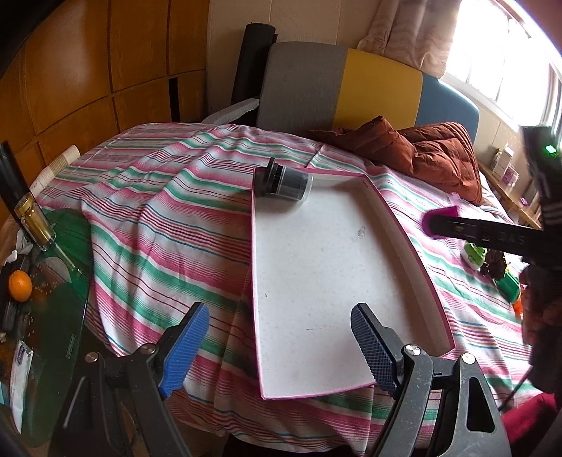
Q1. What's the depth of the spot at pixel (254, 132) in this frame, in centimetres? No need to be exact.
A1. 51

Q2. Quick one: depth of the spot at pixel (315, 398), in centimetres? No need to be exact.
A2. 15

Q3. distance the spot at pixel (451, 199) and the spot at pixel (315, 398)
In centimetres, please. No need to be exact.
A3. 55

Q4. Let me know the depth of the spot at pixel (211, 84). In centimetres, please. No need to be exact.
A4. 111

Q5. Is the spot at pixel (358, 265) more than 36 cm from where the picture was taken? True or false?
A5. False

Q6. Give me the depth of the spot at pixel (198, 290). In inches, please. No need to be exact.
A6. 8

